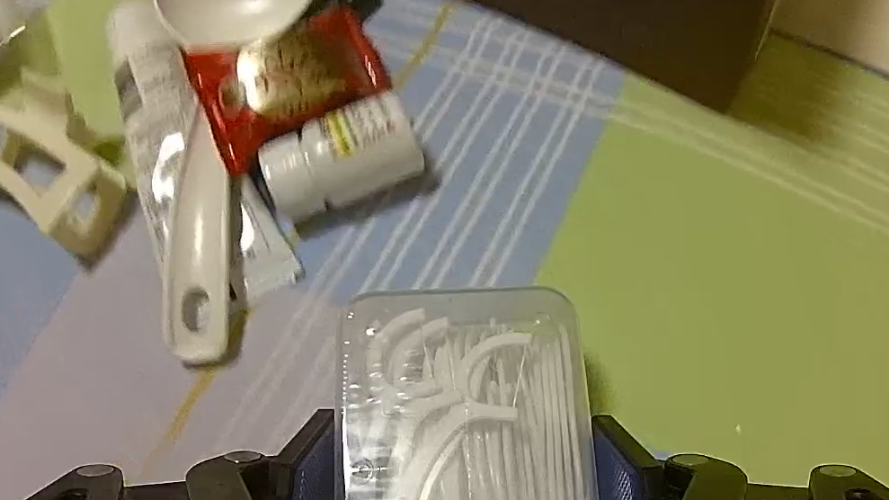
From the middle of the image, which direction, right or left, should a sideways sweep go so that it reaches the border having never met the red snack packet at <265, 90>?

right

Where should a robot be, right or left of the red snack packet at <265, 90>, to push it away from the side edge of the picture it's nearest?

left

